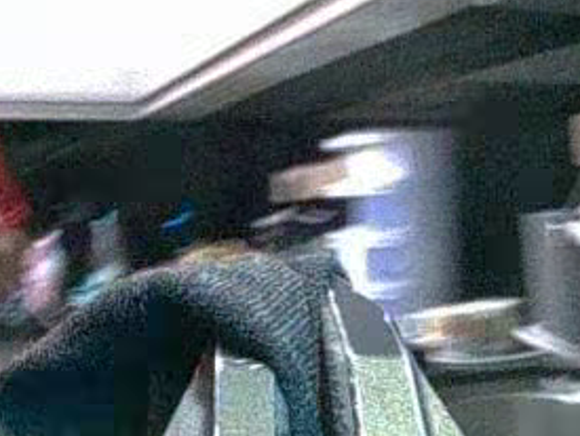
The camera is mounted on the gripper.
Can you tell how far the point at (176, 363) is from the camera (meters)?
about 0.102 meters
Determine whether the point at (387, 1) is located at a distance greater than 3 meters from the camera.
no
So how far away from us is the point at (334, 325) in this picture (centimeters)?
about 9.4 centimeters
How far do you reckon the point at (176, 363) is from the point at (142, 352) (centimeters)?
about 0.4 centimeters
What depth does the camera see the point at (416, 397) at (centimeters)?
about 8.5 centimeters
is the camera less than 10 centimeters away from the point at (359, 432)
yes
